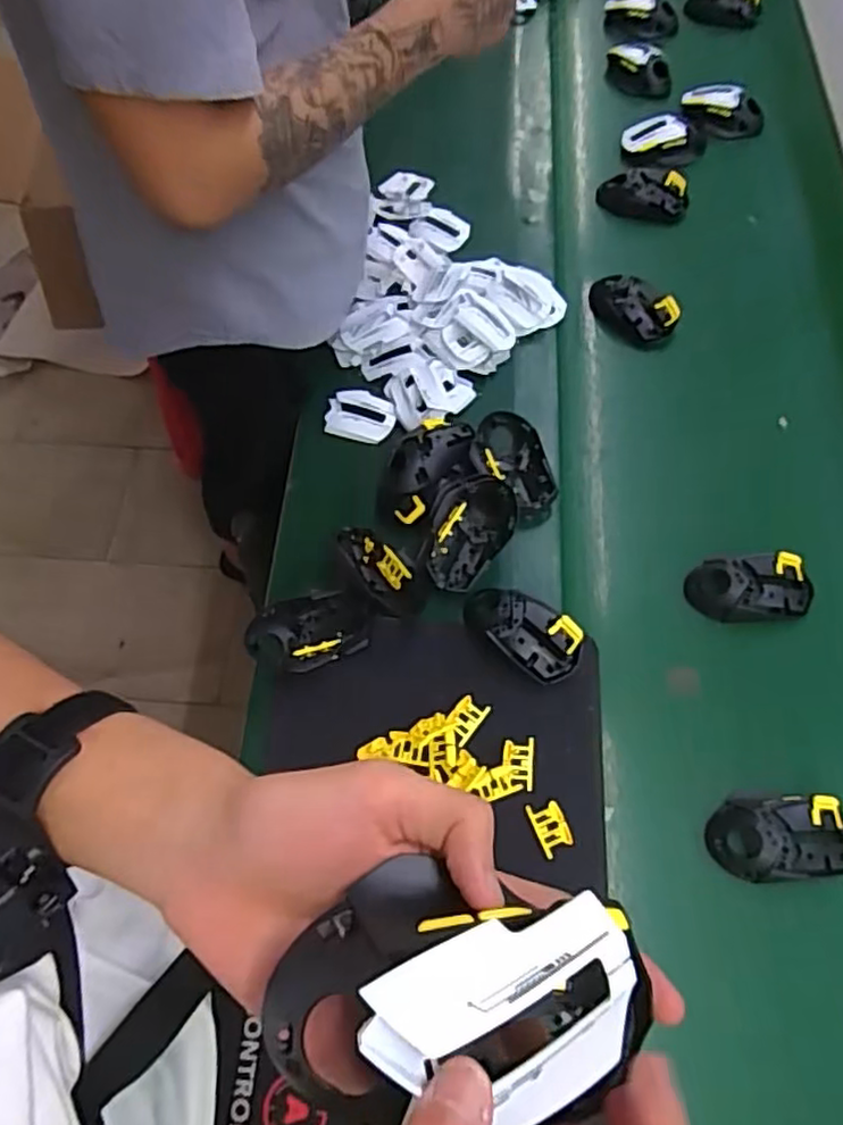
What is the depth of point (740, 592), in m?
0.69
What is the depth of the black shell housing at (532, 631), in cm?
69.5
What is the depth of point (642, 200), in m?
0.99
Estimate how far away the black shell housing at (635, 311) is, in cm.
90.0
